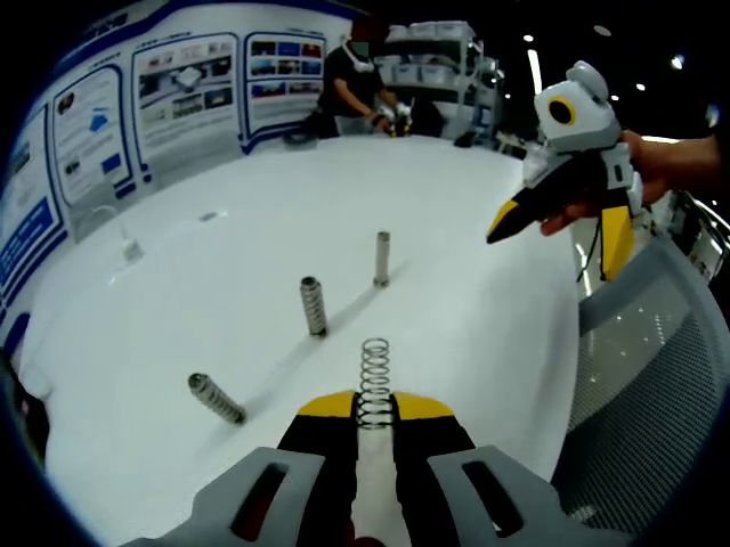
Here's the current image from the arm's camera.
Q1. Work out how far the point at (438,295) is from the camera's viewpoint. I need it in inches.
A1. I'd say 9.4 in.

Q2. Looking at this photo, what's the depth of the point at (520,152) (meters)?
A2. That's 4.100 m.

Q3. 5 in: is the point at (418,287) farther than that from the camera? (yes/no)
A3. Yes.

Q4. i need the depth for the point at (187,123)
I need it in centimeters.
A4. Maybe 120.9 cm.

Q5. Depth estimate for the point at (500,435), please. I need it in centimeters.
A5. It's roughly 12.8 cm from the lens.

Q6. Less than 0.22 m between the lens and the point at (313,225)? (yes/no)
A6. No.

